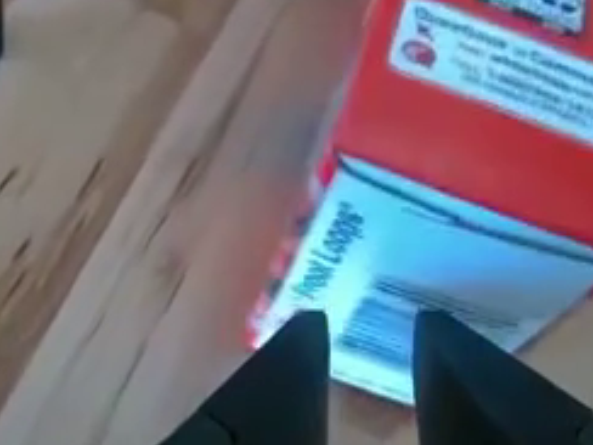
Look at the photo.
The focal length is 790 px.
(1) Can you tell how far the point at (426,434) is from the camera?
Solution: ~9.6 centimeters.
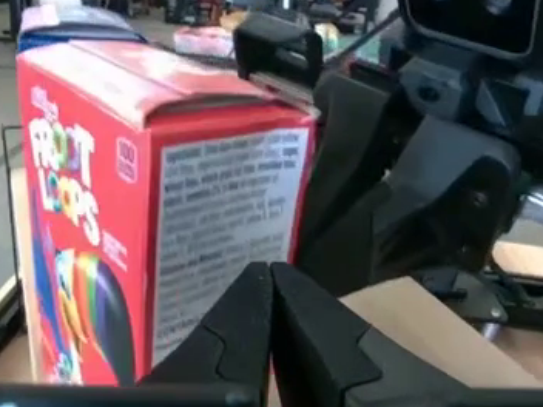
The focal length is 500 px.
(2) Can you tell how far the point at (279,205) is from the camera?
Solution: ~11.6 centimeters.
